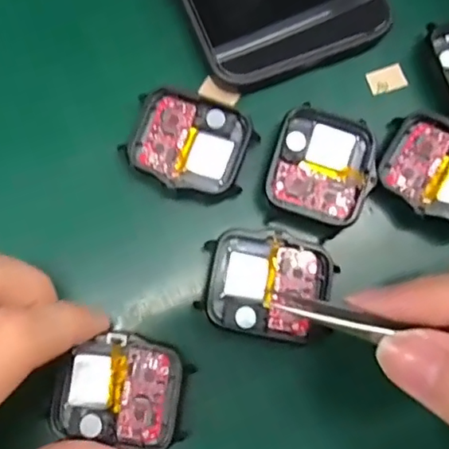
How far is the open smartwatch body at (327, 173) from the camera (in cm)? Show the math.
Edge pixels: (341, 116), (308, 218)
True size ≈ 4.1 cm
Size in pixels = √((341 − 308)² + (218 − 116)²) = 107 px
Focal length ≈ 550 px
Distance = focal length × true size ÷ size in pixels = 550 × 4.1 ÷ 107 = 21.1 cm
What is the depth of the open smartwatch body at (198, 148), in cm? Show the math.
Edge pixels: (120, 144), (241, 189)
True size ≈ 4.9 cm
Size in pixels = √((241 − 120)² + (189 − 144)²) = 129 px
Distance = focal length × true size ÷ size in pixels = 550 × 4.9 ÷ 129 = 20.9 cm
